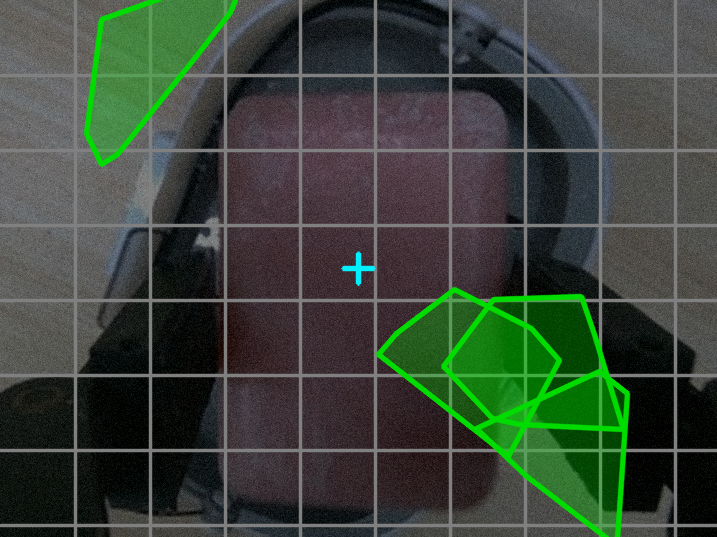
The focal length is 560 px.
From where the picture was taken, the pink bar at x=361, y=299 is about 8 centimeters away.
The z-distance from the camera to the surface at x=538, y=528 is 20 centimeters.
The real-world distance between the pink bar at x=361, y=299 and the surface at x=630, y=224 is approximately 12 centimeters.
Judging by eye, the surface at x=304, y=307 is 8 centimeters from the camera.
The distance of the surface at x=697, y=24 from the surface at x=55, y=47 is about 17 centimeters.
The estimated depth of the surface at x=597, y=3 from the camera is 15 centimeters.
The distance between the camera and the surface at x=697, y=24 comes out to 15 centimeters.
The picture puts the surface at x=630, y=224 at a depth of 17 centimeters.
